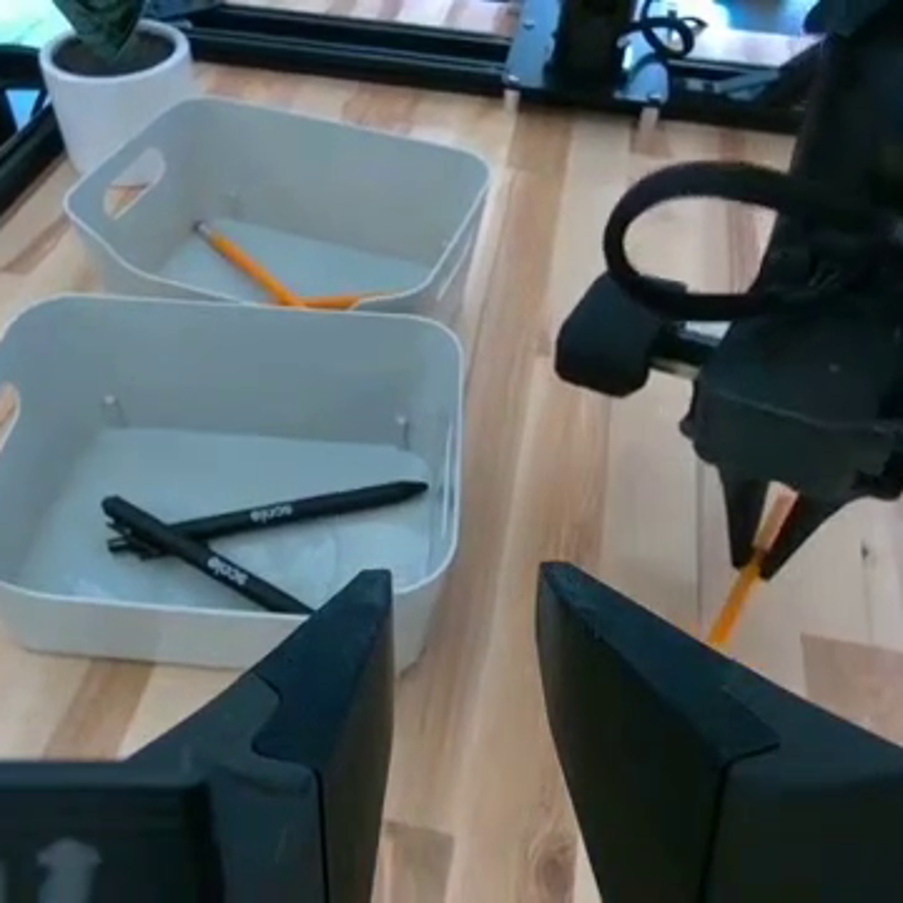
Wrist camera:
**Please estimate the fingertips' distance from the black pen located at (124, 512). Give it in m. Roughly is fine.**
That's about 0.28 m.

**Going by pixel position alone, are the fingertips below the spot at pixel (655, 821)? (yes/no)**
No.

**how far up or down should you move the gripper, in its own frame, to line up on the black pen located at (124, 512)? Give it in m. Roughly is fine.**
Move 0.09 m down.

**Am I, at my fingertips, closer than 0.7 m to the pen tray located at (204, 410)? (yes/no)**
Yes.

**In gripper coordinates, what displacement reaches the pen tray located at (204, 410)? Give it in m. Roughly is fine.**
It's 0.10 m left, 0.06 m down and 0.29 m forward in the gripper's frame.

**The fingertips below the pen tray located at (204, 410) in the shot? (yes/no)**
Yes.

